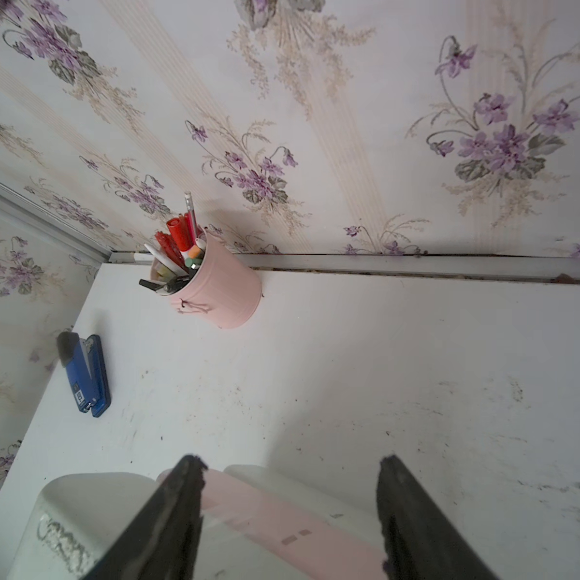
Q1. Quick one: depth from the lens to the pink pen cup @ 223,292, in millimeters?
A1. 401

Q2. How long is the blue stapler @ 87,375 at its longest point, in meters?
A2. 0.14

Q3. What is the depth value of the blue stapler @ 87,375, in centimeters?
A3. 53

